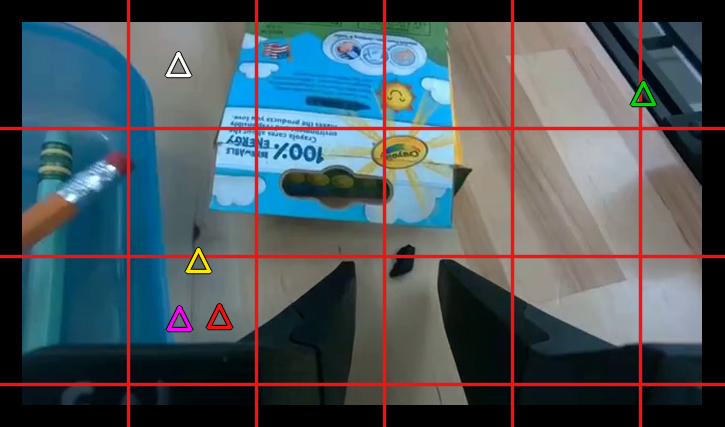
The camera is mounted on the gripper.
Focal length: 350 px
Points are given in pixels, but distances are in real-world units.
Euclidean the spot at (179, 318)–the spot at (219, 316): 1.2 centimetres
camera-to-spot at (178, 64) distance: 14.7 centimetres
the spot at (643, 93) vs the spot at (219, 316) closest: the spot at (219, 316)
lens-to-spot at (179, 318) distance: 10.6 centimetres
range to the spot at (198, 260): 11.4 centimetres
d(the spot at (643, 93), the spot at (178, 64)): 20.7 centimetres
